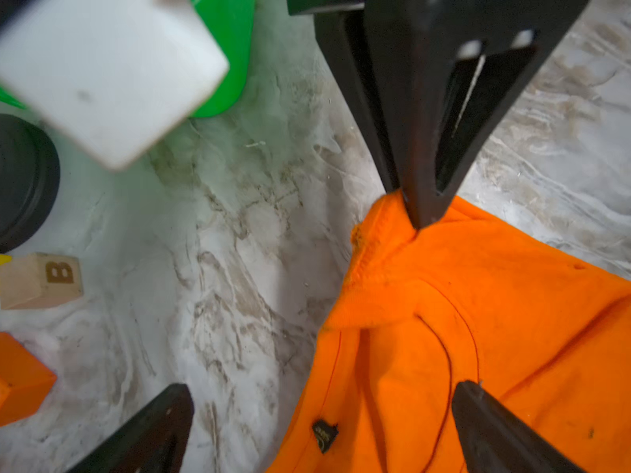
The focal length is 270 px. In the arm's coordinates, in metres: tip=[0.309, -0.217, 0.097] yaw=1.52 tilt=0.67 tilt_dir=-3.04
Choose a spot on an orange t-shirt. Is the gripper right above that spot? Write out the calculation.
Orange t-shirt: pixel (462, 301)
Spot straight below the gripper: (338, 356)
Error right in the picture: about 0.077 m
Error up in the picture: about 0.030 m
Picture right, in the arm's axes = (cos(yaw), sin(yaw)) = (cos(1.52), sin(1.52)) = (0.051, 0.999)
Picture up, in the arm's axes = (-sin(yaw), cos(yaw)) = (-0.999, 0.051)
Move = error right * picture right + error up * picture up = 0.077 * (0.051, 0.999) + 0.030 * (-0.999, 0.051) = (-0.026, 0.078) m
Target = tip + move = (0.309, -0.217) + (-0.026, 0.078) = (0.283, -0.139) m
Length of the move = sqrt((-0.026)^2 + 0.078^2) = 0.082 m
Lined up (within 0.02 m)? 0.082 >= 0.02, so no
